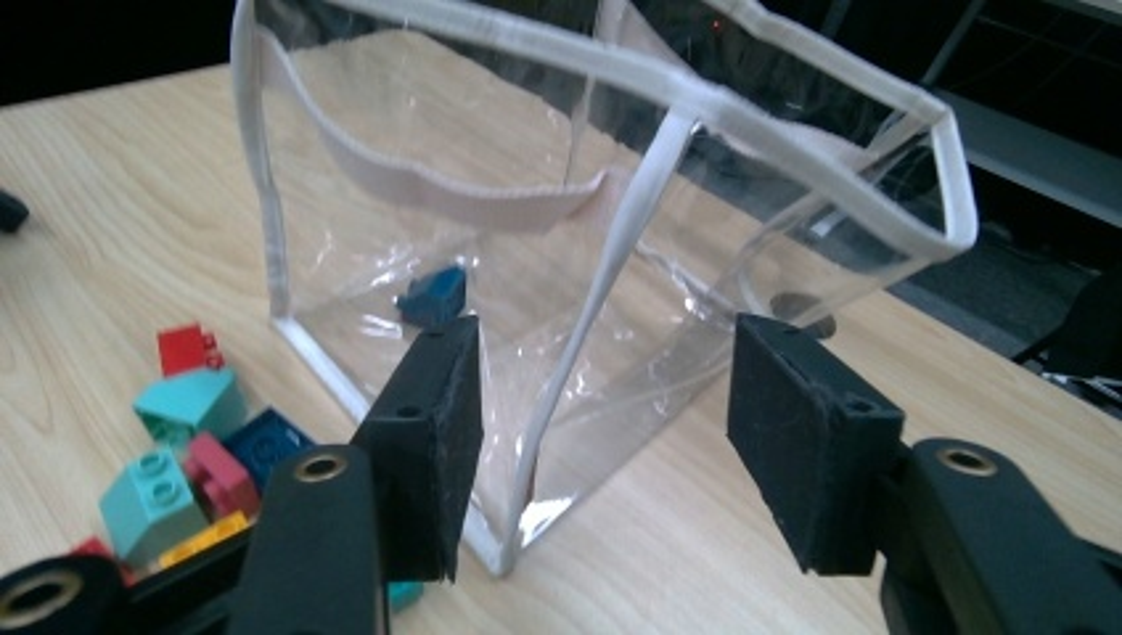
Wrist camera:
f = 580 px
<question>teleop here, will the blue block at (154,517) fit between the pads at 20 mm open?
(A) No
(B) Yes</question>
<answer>(A)</answer>
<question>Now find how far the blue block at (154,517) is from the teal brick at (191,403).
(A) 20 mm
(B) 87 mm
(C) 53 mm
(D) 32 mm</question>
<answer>(C)</answer>
